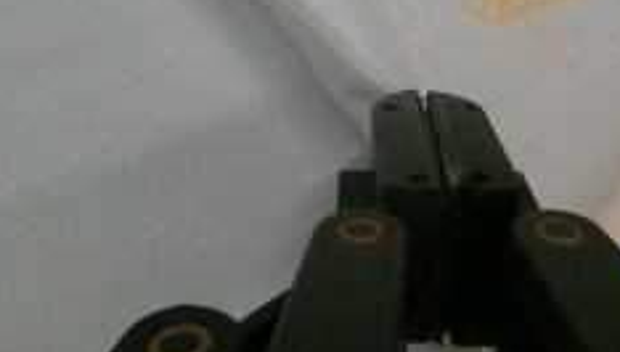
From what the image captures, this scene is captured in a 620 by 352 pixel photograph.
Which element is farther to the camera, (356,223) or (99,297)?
(99,297)

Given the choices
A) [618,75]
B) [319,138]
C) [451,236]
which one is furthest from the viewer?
[618,75]

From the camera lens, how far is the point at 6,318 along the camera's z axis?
0.333ft

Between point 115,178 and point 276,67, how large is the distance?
3.6 cm

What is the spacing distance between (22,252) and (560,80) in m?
0.119

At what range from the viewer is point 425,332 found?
0.085 meters

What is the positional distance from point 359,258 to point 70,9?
3.15 inches

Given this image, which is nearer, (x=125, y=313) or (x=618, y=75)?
(x=125, y=313)

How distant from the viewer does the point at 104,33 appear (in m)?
0.113

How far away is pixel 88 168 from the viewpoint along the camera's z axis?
10.8 cm

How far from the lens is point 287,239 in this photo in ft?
0.373

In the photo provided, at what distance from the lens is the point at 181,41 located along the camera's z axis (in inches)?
4.58

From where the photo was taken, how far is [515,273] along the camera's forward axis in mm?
70

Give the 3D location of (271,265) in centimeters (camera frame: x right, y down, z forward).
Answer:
(-0.7, 1.7, 11.2)

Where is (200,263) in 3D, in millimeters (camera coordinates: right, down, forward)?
(-20, 16, 109)

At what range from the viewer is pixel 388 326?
0.058m

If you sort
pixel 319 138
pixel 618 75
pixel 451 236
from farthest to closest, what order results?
1. pixel 618 75
2. pixel 319 138
3. pixel 451 236

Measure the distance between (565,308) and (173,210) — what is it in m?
0.074

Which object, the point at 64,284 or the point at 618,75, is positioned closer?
the point at 64,284

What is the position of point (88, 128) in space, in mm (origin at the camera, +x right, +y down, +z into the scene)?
(-41, -9, 110)

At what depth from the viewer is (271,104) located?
115mm

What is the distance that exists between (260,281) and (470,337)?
0.137 ft
